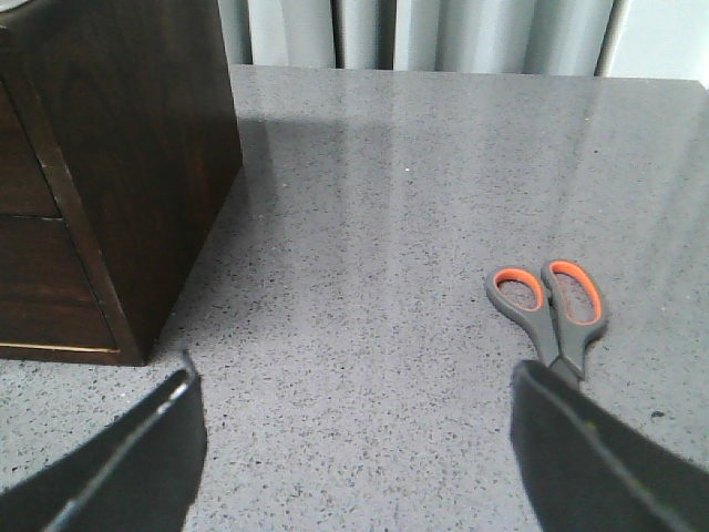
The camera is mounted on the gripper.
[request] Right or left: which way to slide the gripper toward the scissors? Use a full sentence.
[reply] Aligning the TCP with the scissors requires a shift to the right.
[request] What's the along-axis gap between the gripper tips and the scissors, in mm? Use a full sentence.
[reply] Measured along the approach axis, the fingertips are short of the scissors by 208 millimeters.
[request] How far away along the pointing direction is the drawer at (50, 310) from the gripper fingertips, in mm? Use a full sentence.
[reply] The drawer at (50, 310) lies ahead of the gripper tips, along the gripper axis, by 185 millimeters.
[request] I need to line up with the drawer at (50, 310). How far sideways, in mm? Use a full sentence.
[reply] Lining my fingers up with the drawer at (50, 310) takes a sideways move of 174 millimeters left.
